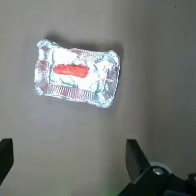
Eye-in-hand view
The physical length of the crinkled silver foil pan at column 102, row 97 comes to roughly twenty-two centimetres.
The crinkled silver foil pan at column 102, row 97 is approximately fourteen centimetres in width.
